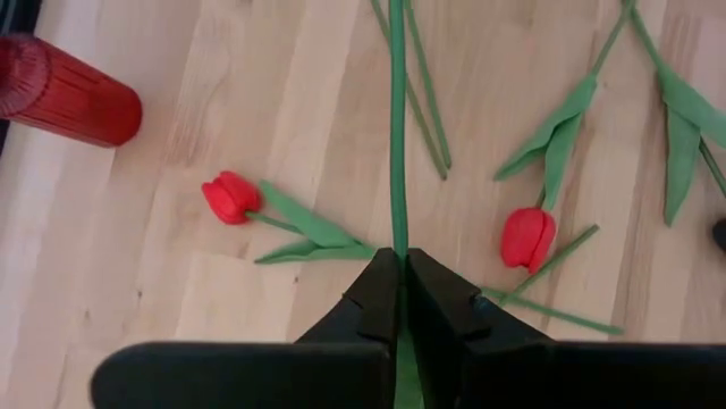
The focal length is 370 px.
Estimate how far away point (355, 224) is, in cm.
29.3
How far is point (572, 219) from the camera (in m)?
0.274
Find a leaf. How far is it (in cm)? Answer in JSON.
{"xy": [579, 101], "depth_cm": 26.8}
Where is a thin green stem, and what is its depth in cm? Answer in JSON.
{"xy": [412, 22], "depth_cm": 29.9}
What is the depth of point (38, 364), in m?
0.316
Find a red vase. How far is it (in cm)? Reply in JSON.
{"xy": [61, 97], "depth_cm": 25.1}
